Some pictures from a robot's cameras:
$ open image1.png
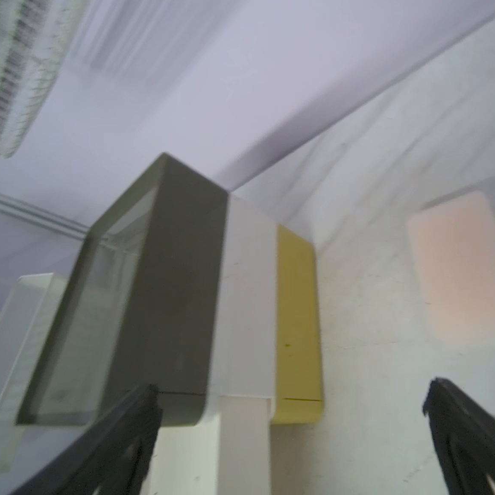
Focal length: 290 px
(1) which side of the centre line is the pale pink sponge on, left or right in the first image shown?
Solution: right
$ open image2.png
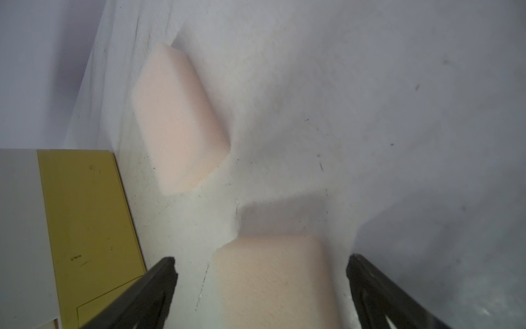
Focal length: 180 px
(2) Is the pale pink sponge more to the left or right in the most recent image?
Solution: left
